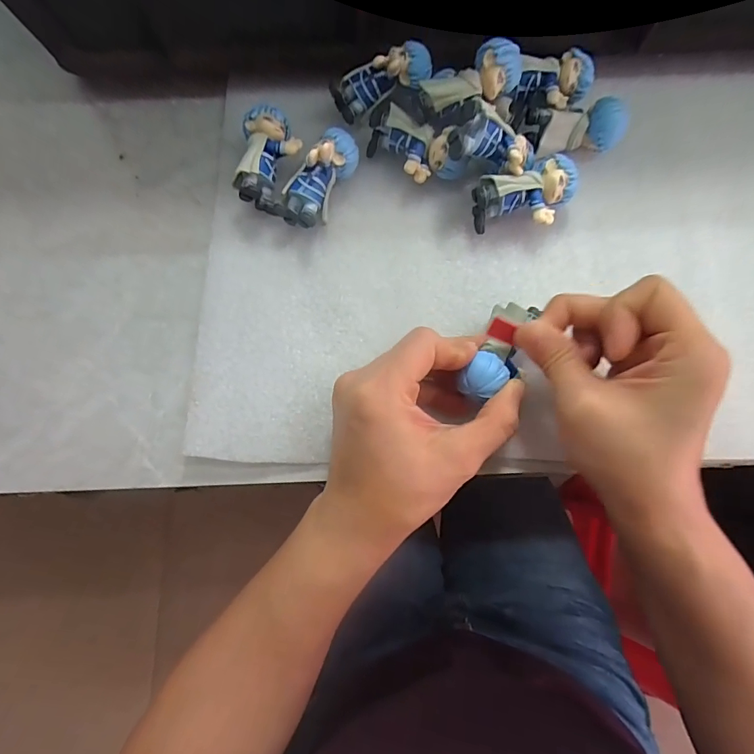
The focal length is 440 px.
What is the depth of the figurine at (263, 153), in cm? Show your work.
Edges: (276, 107), (245, 202)
Actual size ~ 6.0 cm
Size in pixels = sqrt((276 - 245)**2 + (202 - 107)**2) = 100 px
Distance = focal length * actual size / size in pixels = 440 * 6.0 / 100 = 26.4 cm
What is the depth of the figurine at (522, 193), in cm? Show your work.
Edges: (471, 213), (577, 181)
Actual size ~ 6.5 cm
Size in pixels = sqrt((577 - 471)**2 + (213 - 181)**2) = 111 px
Distance = focal length * actual size / size in pixels = 440 * 6.5 / 111 = 25.8 cm
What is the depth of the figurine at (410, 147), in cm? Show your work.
Edges: (371, 128), (465, 167)
Actual size ~ 6.2 cm
Size in pixels = sqrt((465 - 371)**2 + (167 - 128)**2) = 102 px
Distance = focal length * actual size / size in pixels = 440 * 6.2 / 102 = 26.7 cm
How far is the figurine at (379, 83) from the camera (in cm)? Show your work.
Edges: (336, 106), (428, 50)
Actual size ~ 6.5 cm
Size in pixels = sqrt((428 - 336)**2 + (106 - 50)**2) = 108 px
Distance = focal length * actual size / size in pixels = 440 * 6.5 / 108 = 26.5 cm
